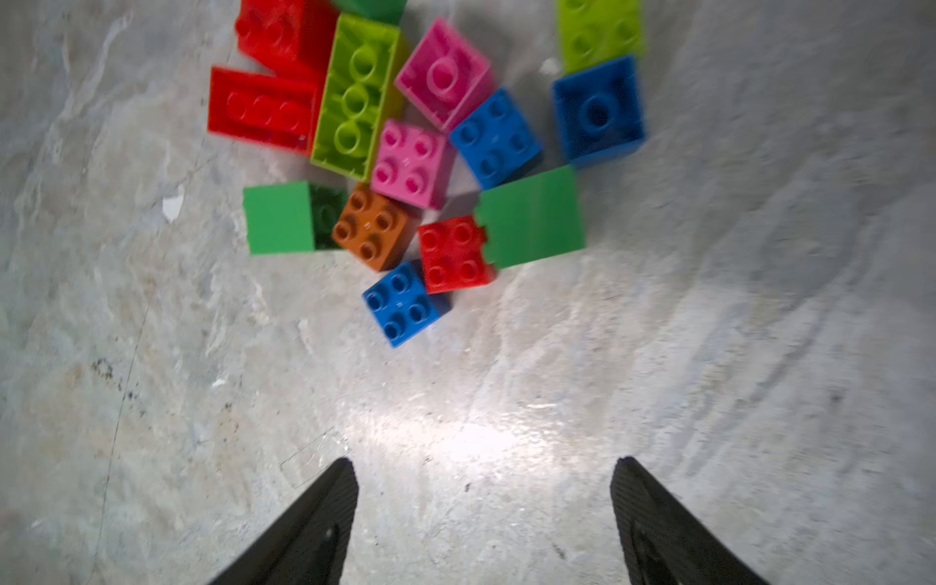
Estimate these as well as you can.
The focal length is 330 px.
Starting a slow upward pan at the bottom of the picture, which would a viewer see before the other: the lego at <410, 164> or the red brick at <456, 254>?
the red brick
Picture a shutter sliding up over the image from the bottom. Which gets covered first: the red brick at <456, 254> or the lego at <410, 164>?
the red brick
